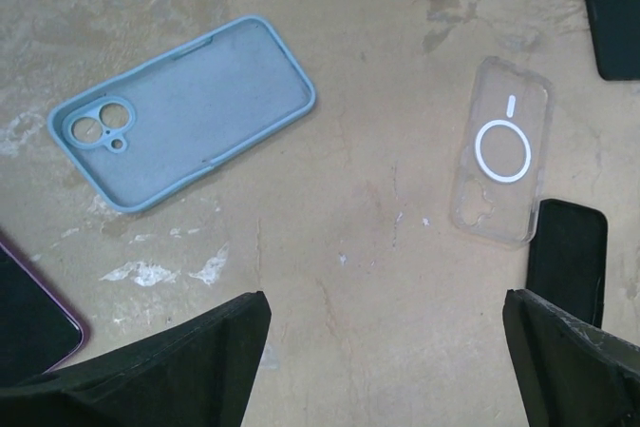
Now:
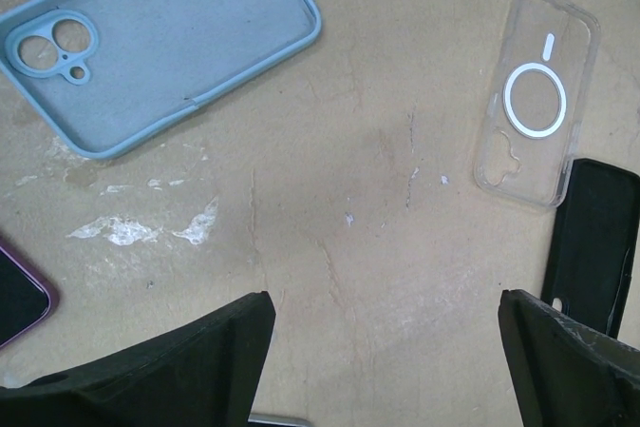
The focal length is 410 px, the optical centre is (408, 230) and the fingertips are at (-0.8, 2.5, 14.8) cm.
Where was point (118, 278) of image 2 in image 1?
[141, 315]
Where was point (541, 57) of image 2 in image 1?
[505, 115]
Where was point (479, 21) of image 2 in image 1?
[449, 88]
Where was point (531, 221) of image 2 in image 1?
[506, 256]
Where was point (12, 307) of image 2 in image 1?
[51, 342]
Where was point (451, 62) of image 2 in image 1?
[427, 122]
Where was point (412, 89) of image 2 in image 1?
[394, 146]
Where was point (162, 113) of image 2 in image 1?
[184, 174]
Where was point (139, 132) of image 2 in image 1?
[164, 190]
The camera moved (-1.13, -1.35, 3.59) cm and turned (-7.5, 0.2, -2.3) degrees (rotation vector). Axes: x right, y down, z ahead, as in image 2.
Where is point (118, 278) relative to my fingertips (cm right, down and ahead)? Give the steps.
Match in image 1: (141, 315)
Lens distortion: small
Without the rotation = (141, 315) rotated by (7.5, -0.2, 2.3) degrees = (141, 250)
Parallax in y = 250 - 278 = -28 px
Pixels from centre = 250 - 230 = 20 px
Depth = (focal length * move down - pixels from centre * move ahead) / parallax = (410 * (-1.35) - 20 * 3.59) / (-28) = (-553.5 - 71.8) / (-28) = -625.3 / (-28) = 22.3 cm
Right of the camera ≈ -16.0 cm
Down from the camera ≈ 2.6 cm
From the fingertips = (right, down, depth) - fingertips = (-16.0, 2.6, 22.3) - (-0.8, 2.5, 14.8) = (-15.2, 0.1, 7.5) cm
Between the fingers? no
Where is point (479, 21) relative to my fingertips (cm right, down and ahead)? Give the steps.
Match in image 1: (449, 88)
Lens distortion: small
Without the rotation = (449, 88) rotated by (7.5, -0.2, 2.3) degrees = (457, 27)
Parallax in x = 457 - 479 = -22 px
Pixels from centre = 457 - 408 = 49 px
Depth = (focal length * move right - pixels from centre * move ahead) / parallax = (410 * (-1.13) - 49 * 3.59) / (-22) = (-463.3 - 175.91) / (-22) = -639.21 / (-22) = 29.1 cm
Right of the camera = (x - centre x) * depth / focal length = (479 - 408) * 29.1 / 410 = 5.0 cm
Down from the camera = (y - centre y) * depth / focal length = (21 - 230) * 29.1 / 410 = -14.8 cm
From the fingertips = (right, down, depth) - fingertips = (5.0, -14.8, 29.1) - (-0.8, 2.5, 14.8) = (5.8, -17.3, 14.3) cm
Between the fingers? no
